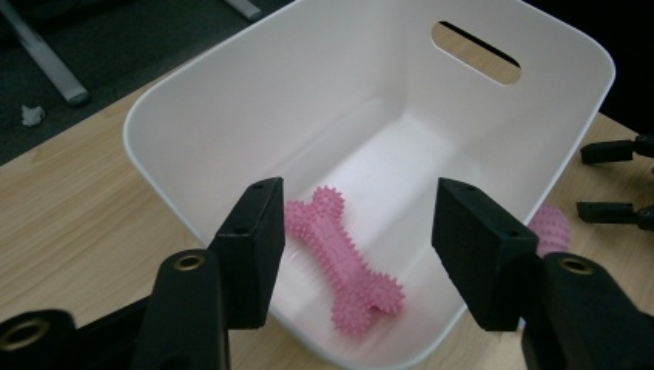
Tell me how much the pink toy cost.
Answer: I can't tell what the pink toy cost from a photo.
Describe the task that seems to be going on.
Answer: A gripper seems to be putting a pink bone-shaped toy into a white bin or taking it out.
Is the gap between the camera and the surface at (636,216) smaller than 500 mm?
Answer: yes
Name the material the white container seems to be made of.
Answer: Smooth plastic
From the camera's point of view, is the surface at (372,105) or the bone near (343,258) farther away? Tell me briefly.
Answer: The surface at (372,105) sits farther back.
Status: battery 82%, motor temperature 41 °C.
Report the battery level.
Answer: The battery level is 82%.
